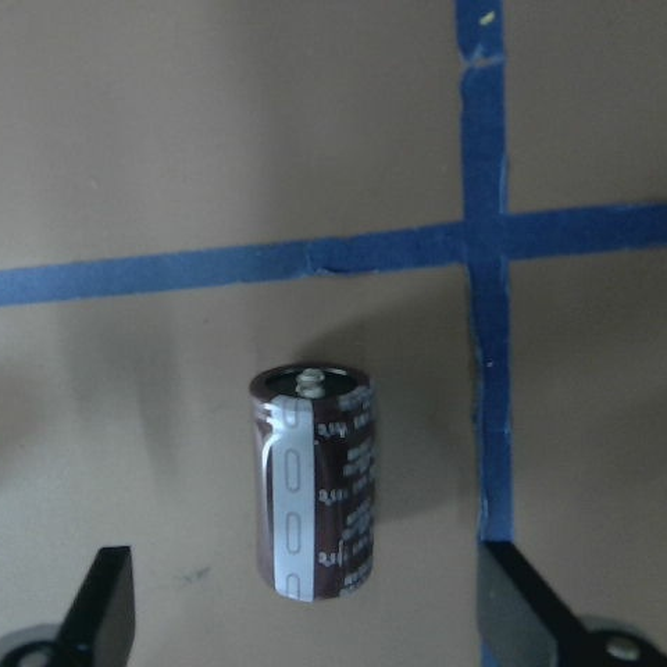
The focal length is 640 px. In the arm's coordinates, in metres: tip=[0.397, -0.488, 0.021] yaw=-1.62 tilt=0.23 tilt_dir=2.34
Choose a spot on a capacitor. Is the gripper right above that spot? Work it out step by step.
Capacitor: pixel (313, 409)
Where the gripper would land: (300, 566)
Gap right in the image ≈ 0.003 m
Gap up in the image ≈ 0.045 m
Image right, in the arm's axes = (cos(yaw), sin(yaw)) = (cos(-1.62), sin(-1.62)) = (-0.049, -0.999)
Image up, in the arm's axes = (-sin(yaw), cos(yaw)) = (0.999, -0.049)
Move = gap right × image right + gap up × image up = 0.003 × (-0.049, -0.999) + 0.045 × (0.999, -0.049) = (0.045, -0.005) m
Goal = tip + move = (0.397, -0.488) + (0.045, -0.005) = (0.442, -0.493) m
Distance to move = √(0.045² + (-0.005)²) = 0.045 m
Lined up (within 0.02 m)? 0.045 ≥ 0.02, so no
